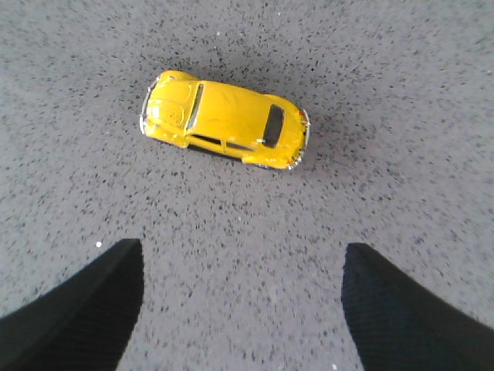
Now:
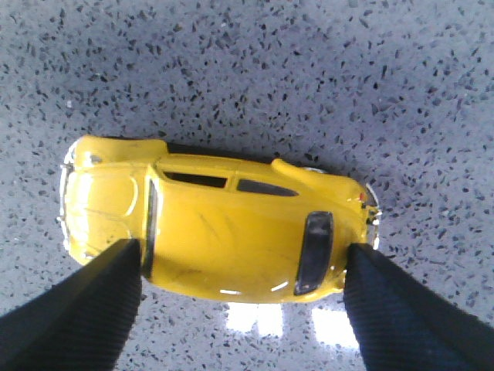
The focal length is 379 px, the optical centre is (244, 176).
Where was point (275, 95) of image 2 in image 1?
[263, 69]
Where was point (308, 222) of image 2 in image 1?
[271, 107]
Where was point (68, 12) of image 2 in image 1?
[165, 21]
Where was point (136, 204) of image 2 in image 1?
[189, 97]
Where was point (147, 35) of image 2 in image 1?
[202, 35]
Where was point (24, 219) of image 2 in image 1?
[115, 122]
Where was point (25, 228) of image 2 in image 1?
[115, 127]
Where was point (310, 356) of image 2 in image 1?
[269, 217]
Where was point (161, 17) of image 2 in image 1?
[211, 28]
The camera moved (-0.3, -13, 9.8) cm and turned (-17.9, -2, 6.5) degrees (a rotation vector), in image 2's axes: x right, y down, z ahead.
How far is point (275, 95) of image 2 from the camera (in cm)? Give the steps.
Match in image 1: (263, 69)
Lens distortion: small
Corrected for the turn = (263, 69) rotated by (17.9, 2, -6.5) degrees = (259, -79)
Shift in y = -79 - 95 = -174 px
Pixels from centre = -79 - 176 = -255 px
Depth = (focal length × move down - pixels from centre × move ahead) / shift = (379 × (-13) - (-255) × 9.8) / (-174) = (-4927 - (-2499)) / (-174) = -2428 / (-174) = 14.0 cm
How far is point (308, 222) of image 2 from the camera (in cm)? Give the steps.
Match in image 1: (271, 107)
Lens distortion: small
Corrected for the turn = (271, 107) rotated by (17.9, 2, -6.5) degrees = (272, -31)
Shift in y = -31 - 222 = -253 px
Pixels from centre = -31 - 176 = -207 px
Depth = (focal length × move down - pixels from centre × move ahead) / shift = (379 × (-13) - (-207) × 9.8) / (-253) = (-4927 - (-2028.6)) / (-253) = -2898.4 / (-253) = 11.5 cm
